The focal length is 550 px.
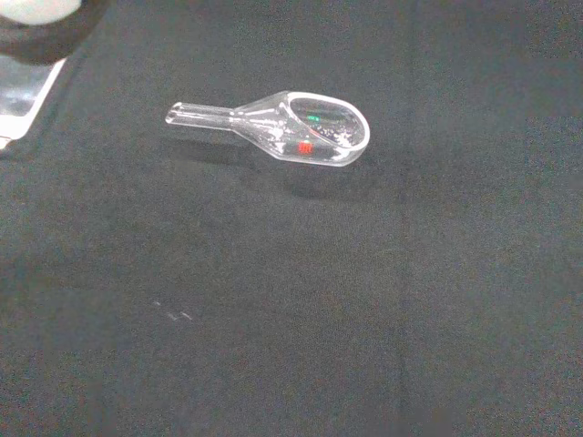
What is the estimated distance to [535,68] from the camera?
0.360 metres

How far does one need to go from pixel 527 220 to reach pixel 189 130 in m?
0.187

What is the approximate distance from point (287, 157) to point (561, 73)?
0.637ft

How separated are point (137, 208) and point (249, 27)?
15.1 cm

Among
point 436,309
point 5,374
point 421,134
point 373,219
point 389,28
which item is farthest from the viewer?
point 389,28

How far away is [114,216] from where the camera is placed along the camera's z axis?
0.902 ft

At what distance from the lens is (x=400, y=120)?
0.326 meters

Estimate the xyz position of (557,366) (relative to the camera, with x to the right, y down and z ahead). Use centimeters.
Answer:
(11.8, 6.6, 25.2)

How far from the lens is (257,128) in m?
0.293

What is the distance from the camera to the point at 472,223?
291 mm

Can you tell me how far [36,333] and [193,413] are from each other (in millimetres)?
77

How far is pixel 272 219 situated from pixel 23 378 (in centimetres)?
13.0

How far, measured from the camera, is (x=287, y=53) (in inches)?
13.71

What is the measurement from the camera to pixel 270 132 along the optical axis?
29.3cm

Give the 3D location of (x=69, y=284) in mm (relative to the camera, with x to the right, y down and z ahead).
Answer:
(-101, 30, 254)

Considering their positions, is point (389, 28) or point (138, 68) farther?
point (389, 28)

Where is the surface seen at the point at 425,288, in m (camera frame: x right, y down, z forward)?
(0.063, 0.033, 0.268)

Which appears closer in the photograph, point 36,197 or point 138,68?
point 36,197

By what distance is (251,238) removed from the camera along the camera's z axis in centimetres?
27.4

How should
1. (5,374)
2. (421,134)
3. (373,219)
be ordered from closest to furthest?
1. (5,374)
2. (373,219)
3. (421,134)

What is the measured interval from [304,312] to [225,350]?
40mm

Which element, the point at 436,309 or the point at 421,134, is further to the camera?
the point at 421,134

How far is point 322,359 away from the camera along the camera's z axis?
0.245m
